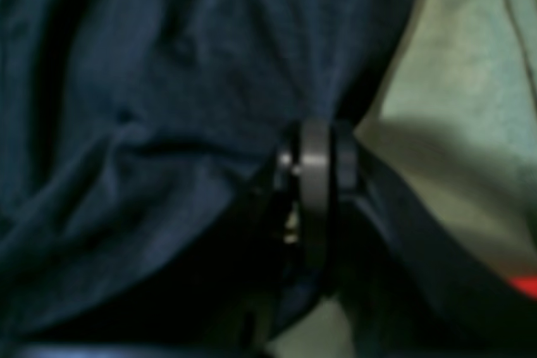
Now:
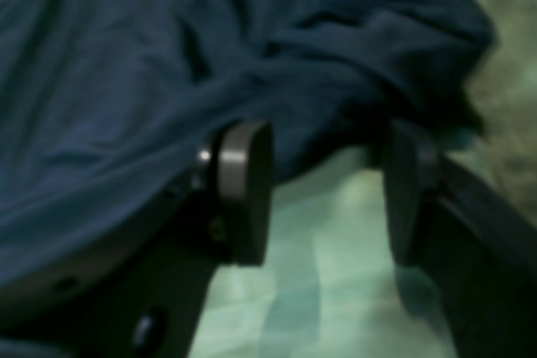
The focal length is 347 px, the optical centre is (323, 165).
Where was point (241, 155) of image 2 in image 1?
moved
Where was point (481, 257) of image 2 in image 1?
on the gripper
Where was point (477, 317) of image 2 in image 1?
on the gripper
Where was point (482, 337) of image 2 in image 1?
on the gripper
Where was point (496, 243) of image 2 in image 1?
on the gripper
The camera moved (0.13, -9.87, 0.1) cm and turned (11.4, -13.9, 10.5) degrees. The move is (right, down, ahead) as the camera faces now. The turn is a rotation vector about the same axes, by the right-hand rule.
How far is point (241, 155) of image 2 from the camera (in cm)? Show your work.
In image 1: it moved, so can't triangulate
Depth by eye ≈ 8.2 cm
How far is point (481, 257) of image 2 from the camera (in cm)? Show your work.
In image 1: it moves with the camera, so can't triangulate
Depth by eye ≈ 6.6 cm
